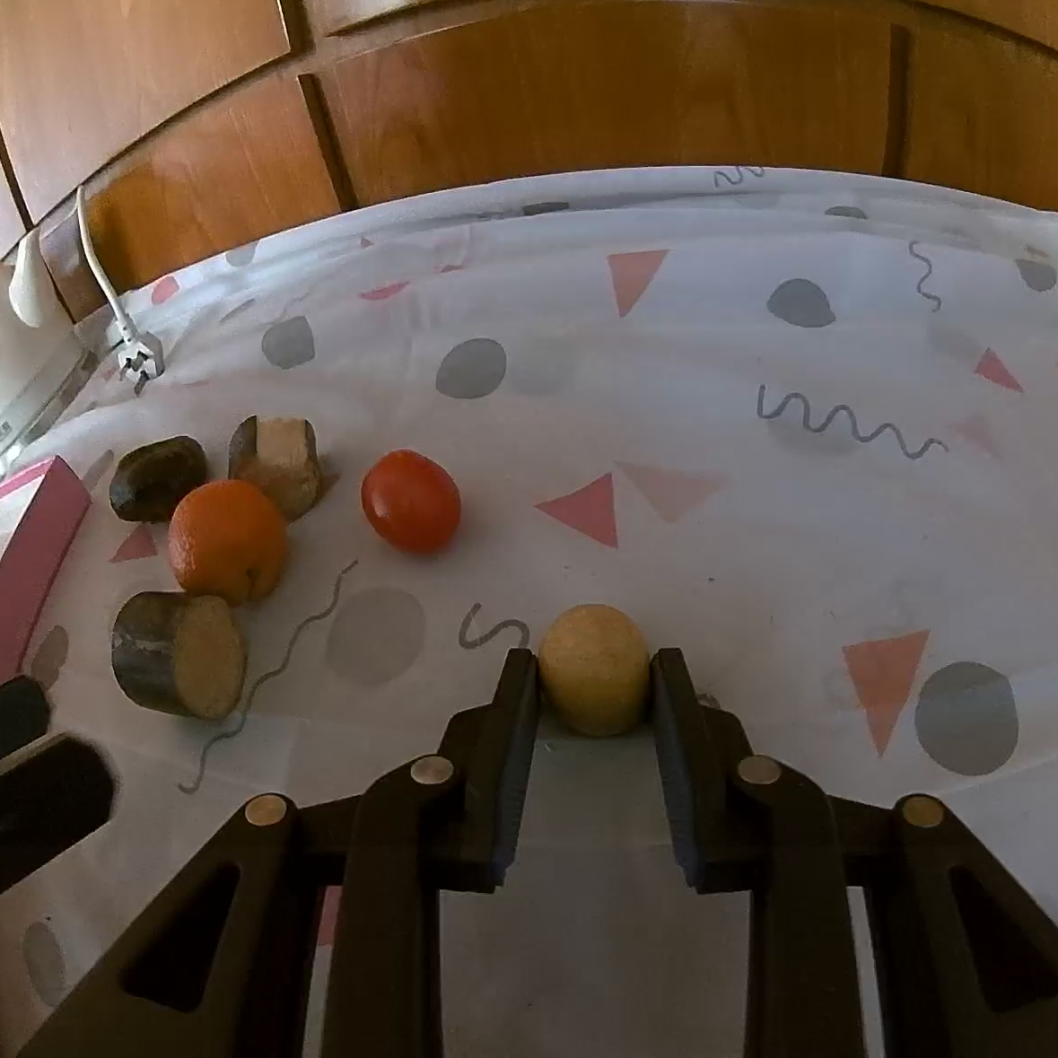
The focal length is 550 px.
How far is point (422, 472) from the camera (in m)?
0.146
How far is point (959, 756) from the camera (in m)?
0.097
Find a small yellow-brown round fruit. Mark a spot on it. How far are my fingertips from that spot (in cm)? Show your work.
Where the fingertips would meet: pixel (595, 669), depth ≈ 12.9 cm
Small yellow-brown round fruit: pixel (592, 651), depth ≈ 11.0 cm
Forward = object depth − fingertip depth = 11.0 − 12.9 = -1.9 cm
Right of the fingertips ≈ -0.1 cm
Down from the fingertips ≈ -0.9 cm
Straight-line distance = √(forward² + right² + down²) = √((-1.9)² + (-0.1)² + (-0.9)²) = 2.1 cm
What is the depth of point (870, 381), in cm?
18.0
